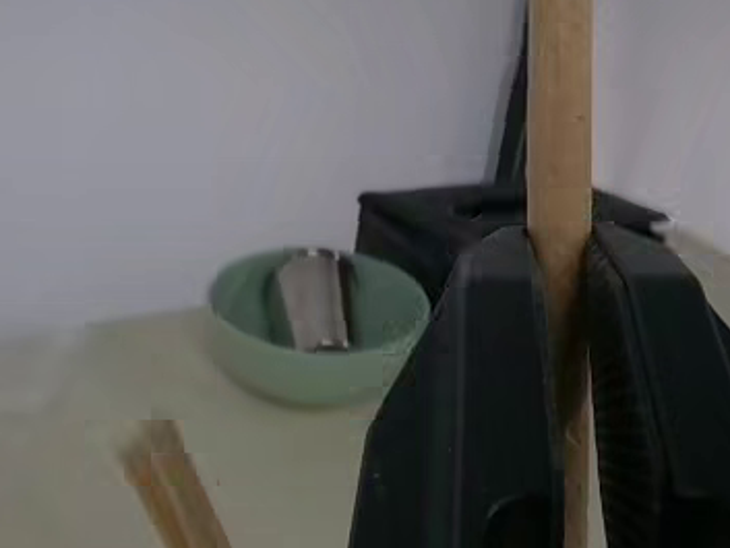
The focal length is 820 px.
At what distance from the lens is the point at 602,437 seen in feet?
0.24

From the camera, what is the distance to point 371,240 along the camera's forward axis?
1.914 feet

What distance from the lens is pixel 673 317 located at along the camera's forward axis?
2.79 inches

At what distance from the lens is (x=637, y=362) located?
67mm

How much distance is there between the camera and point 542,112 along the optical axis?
92 millimetres

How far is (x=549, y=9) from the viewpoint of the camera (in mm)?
91

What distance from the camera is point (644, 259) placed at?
8.0 centimetres

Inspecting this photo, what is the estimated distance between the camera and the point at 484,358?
0.219 feet

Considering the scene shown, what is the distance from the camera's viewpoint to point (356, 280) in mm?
553
